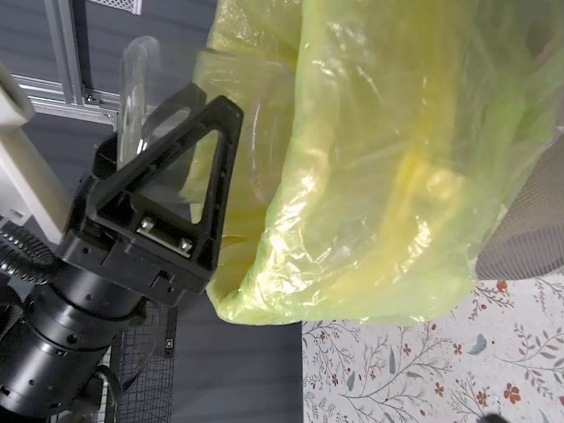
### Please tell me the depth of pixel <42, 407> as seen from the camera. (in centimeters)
Roughly 21.0 centimeters from the viewpoint.

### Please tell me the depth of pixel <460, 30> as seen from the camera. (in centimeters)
Roughly 15.4 centimeters from the viewpoint.

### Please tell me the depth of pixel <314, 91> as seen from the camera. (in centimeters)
Roughly 14.8 centimeters from the viewpoint.

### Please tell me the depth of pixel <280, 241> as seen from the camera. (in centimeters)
Roughly 17.3 centimeters from the viewpoint.

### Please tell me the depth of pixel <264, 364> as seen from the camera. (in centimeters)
Roughly 80.7 centimeters from the viewpoint.

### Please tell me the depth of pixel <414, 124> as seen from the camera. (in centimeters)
Roughly 15.2 centimeters from the viewpoint.

